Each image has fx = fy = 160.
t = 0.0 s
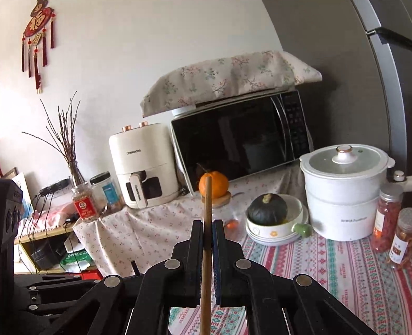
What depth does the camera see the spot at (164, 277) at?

6.9 cm.

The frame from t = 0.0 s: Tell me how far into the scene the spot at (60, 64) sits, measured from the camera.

76.2 cm.

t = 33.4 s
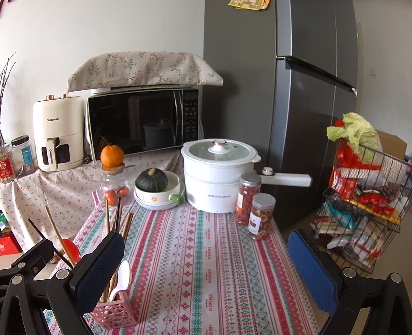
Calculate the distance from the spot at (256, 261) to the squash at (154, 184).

37.8 cm.

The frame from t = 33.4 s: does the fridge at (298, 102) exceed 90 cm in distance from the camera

No.

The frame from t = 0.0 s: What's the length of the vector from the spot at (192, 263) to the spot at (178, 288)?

1.4 cm.

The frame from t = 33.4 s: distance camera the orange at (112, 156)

58.1 cm.

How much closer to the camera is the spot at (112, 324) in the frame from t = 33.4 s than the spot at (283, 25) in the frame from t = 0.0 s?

50.5 cm.

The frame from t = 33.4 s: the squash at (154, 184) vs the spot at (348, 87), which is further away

The spot at (348, 87).

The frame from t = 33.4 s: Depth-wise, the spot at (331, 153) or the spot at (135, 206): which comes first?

The spot at (135, 206).

